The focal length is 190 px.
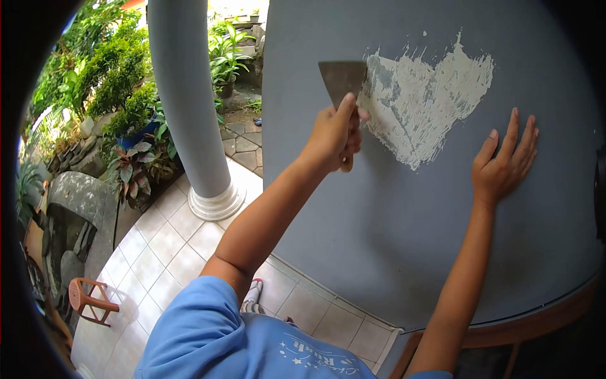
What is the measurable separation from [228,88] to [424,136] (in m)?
2.495

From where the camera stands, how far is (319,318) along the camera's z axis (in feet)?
3.850

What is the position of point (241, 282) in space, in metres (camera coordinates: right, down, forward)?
(-0.109, 0.136, 0.263)

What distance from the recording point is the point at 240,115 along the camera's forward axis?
2.173m

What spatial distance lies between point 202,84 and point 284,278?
4.319 ft

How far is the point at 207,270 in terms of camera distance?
0.262m

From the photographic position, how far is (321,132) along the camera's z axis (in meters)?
0.251

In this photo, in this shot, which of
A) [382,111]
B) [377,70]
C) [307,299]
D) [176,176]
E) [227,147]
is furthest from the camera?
[227,147]

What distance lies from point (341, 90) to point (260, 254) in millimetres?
285

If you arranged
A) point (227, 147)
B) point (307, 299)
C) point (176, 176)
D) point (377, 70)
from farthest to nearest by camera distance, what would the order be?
point (227, 147)
point (176, 176)
point (307, 299)
point (377, 70)

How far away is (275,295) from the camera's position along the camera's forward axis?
121.7 centimetres

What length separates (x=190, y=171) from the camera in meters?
1.105

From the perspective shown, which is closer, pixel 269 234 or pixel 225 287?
pixel 225 287

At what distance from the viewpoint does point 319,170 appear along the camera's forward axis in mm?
262

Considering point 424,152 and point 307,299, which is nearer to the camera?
point 424,152

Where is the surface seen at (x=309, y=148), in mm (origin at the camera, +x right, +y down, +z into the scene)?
(-4, -60, 257)

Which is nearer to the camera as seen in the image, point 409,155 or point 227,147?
point 409,155

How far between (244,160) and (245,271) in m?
1.666

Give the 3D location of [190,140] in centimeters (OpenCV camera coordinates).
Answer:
(-67.4, -29.6, 89.1)

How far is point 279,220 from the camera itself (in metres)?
0.271

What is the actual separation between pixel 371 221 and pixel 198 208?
1415 mm

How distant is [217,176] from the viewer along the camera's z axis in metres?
1.256

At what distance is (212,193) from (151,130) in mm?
827
